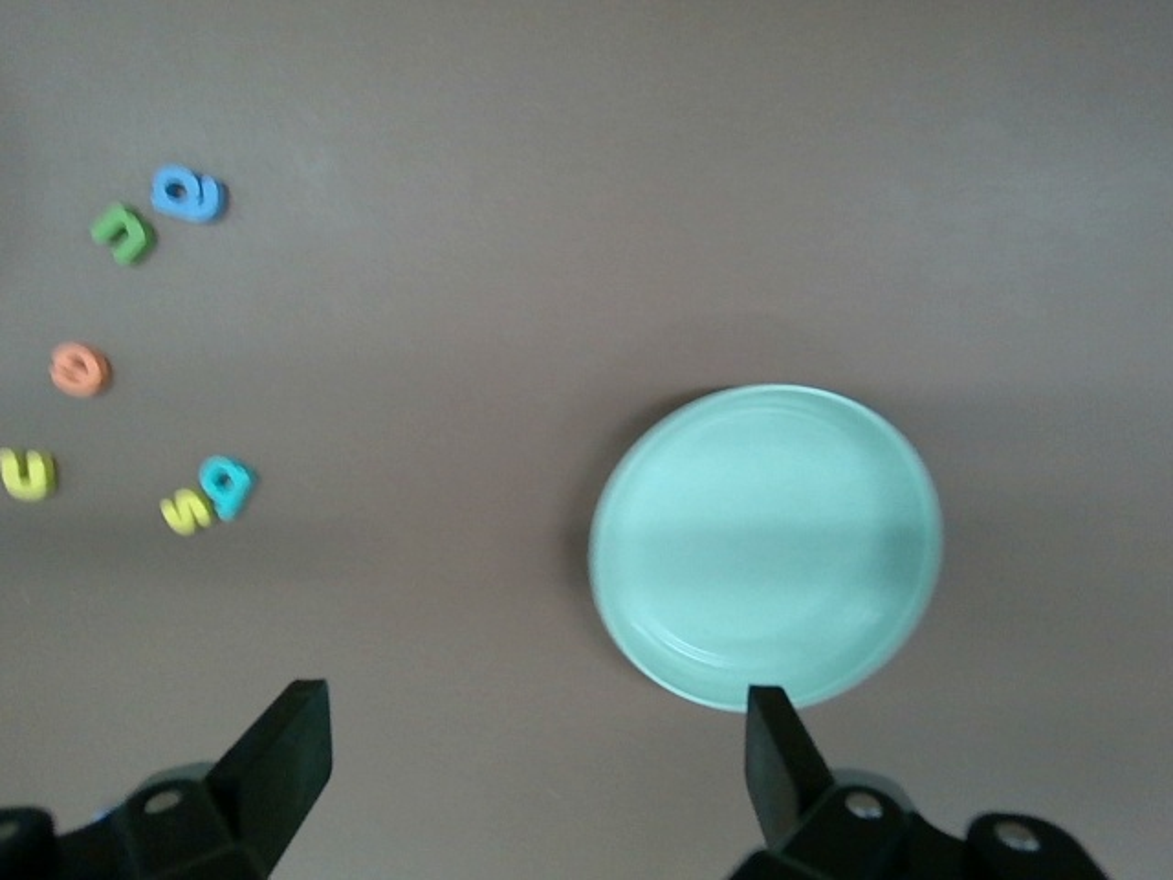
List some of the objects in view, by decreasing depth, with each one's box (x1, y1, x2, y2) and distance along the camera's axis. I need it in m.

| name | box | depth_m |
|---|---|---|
| turquoise plate | [590, 385, 942, 711] | 0.422 |
| blue letter | [200, 456, 255, 521] | 0.411 |
| yellow letter | [159, 490, 214, 537] | 0.406 |
| yellow letter | [0, 447, 57, 502] | 0.401 |
| blue letter | [152, 165, 227, 224] | 0.372 |

